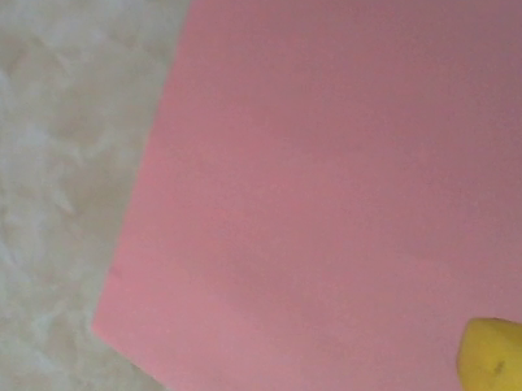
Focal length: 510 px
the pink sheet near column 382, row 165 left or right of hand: Right.
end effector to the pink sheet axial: 9 centimeters.
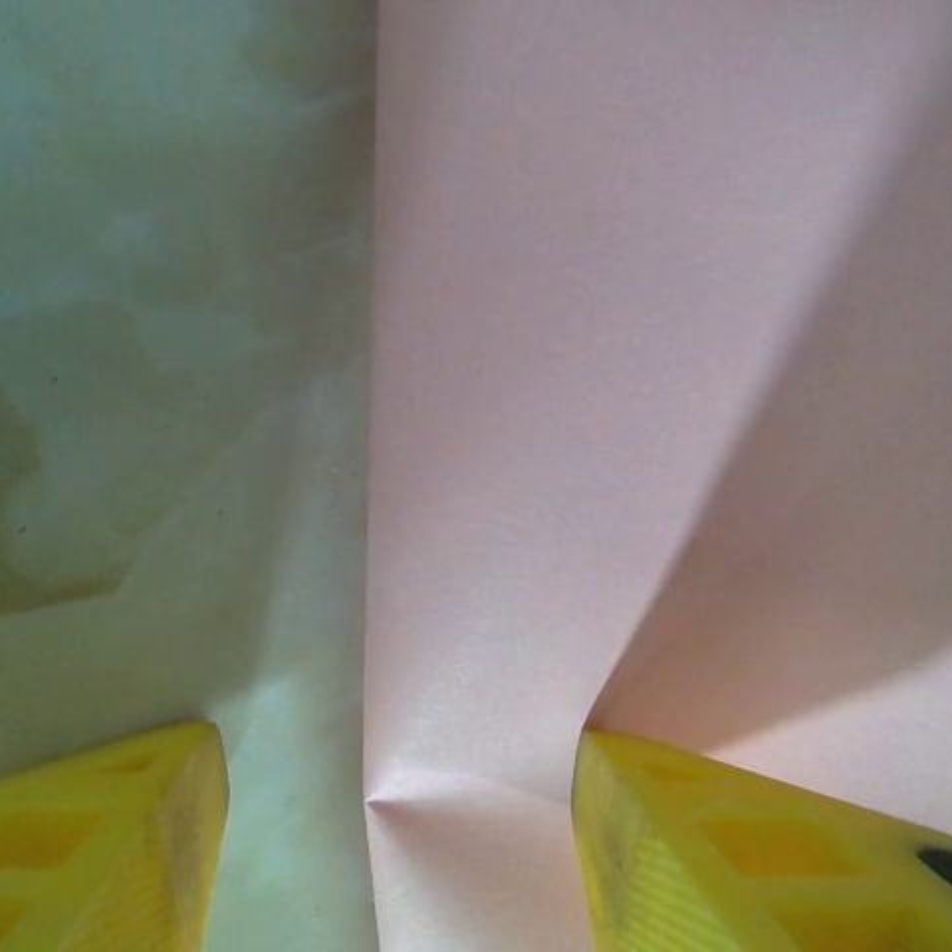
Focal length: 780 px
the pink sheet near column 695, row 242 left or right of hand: Right.
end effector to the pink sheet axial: 3 centimeters.
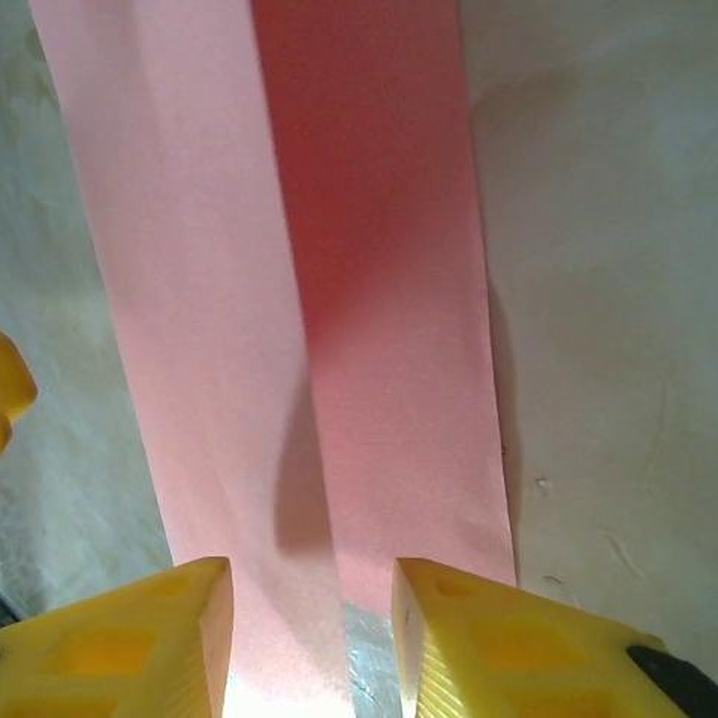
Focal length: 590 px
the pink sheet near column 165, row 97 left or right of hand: Left.
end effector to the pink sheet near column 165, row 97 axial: 7 centimeters.
